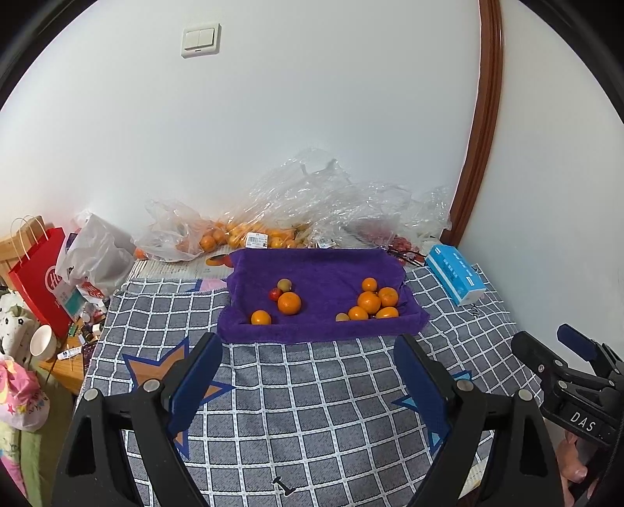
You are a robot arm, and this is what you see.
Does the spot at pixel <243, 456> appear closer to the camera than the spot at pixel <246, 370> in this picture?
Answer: Yes
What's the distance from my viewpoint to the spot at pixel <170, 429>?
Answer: 2.2 in
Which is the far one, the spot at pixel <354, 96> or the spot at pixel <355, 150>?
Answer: The spot at pixel <355, 150>
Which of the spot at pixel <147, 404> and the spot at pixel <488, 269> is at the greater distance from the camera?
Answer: The spot at pixel <488, 269>
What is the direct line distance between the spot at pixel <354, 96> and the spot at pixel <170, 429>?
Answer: 25.4 in
